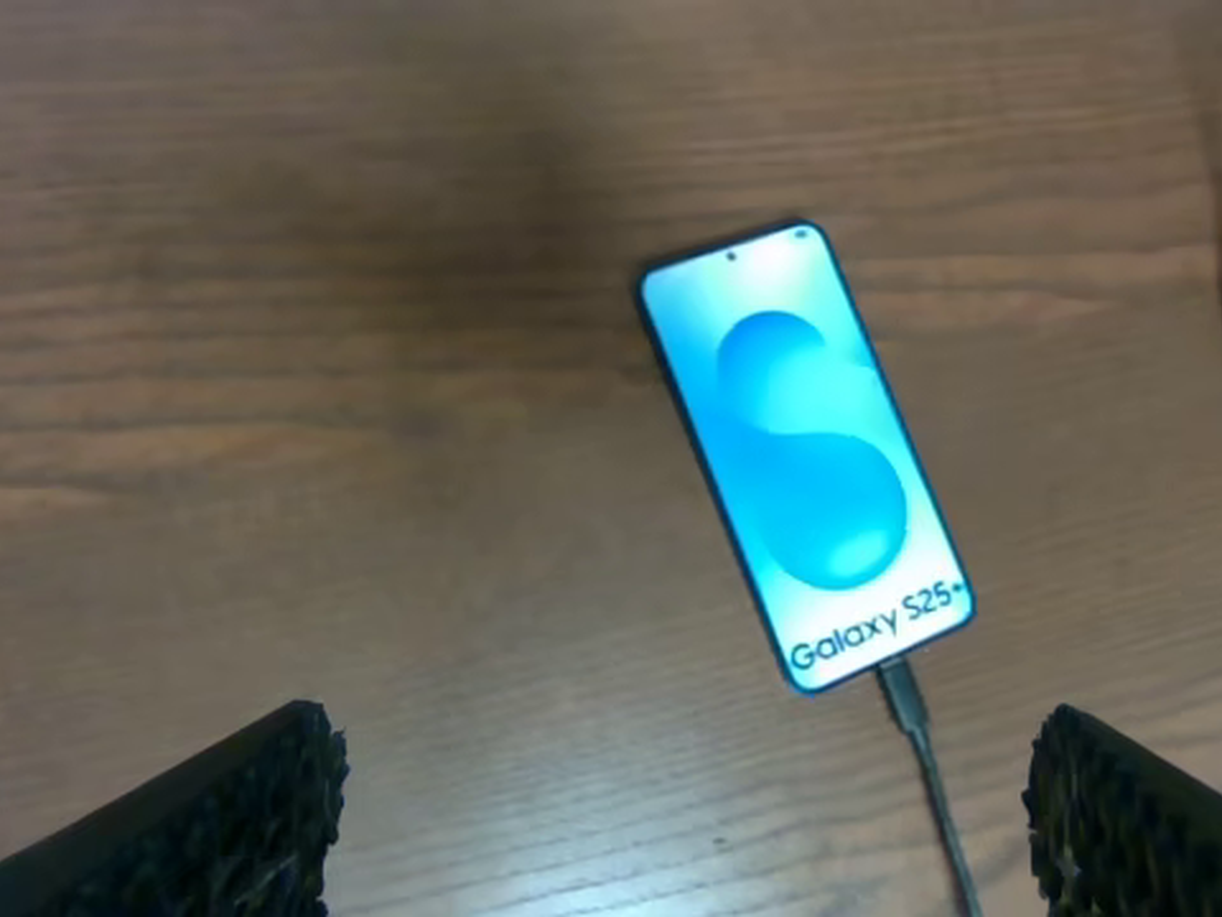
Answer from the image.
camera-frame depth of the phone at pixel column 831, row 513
about 288 mm
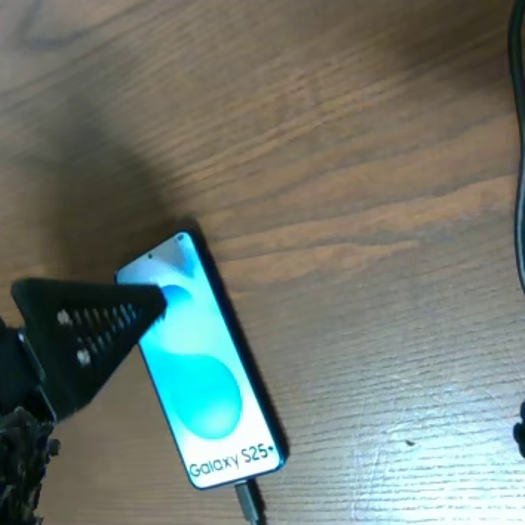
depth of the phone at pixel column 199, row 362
about 303 mm
